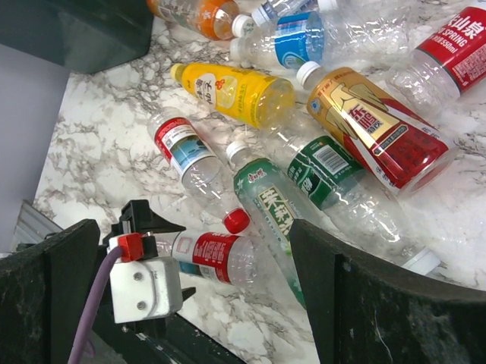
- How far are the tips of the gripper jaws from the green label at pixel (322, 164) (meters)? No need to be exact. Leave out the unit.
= 0.23
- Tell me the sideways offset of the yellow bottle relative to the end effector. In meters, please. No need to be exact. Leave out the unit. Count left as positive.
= -0.06
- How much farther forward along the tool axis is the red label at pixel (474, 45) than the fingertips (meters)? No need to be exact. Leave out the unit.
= 0.19
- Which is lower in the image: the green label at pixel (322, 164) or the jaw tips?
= the jaw tips
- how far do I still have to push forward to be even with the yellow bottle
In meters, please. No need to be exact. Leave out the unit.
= 0.25
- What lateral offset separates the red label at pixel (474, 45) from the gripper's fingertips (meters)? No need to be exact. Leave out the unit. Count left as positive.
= -0.24
